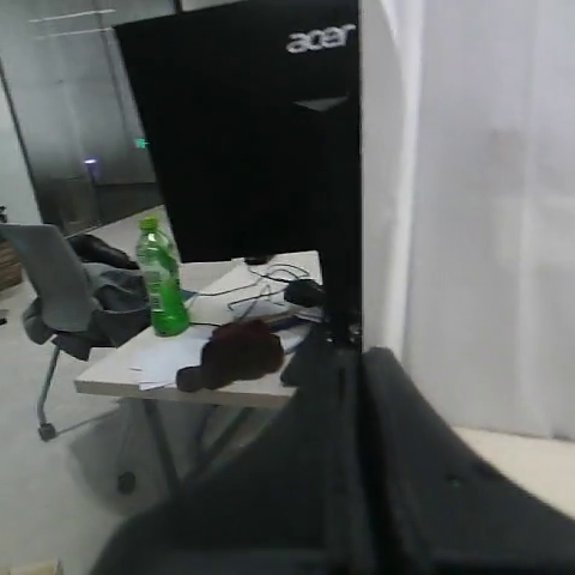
Prompt: What would a ruler say the green bottle at pixel (x=163, y=282) is, lengthwise (cm)? Just the number.
Response: 23.1

Prompt: Distance, the chair at pixel (x=54, y=306) to the dark monitor at pixel (x=247, y=133) (cm)? Just the number.
Response: 139.3

Prompt: Pick the nearer of the white curtain at pixel (x=557, y=216) and the green bottle at pixel (x=163, y=282).
Response: white curtain

Prompt: Measure how far the green bottle at pixel (x=163, y=282) and the white curtain at pixel (x=557, y=216) are from each other. Answer in cm. Just the number.
Response: 77.4

Prompt: Can you see whether the chair at pixel (x=54, y=306) or the dark monitor at pixel (x=247, y=133) is farther from the camera?
Response: chair

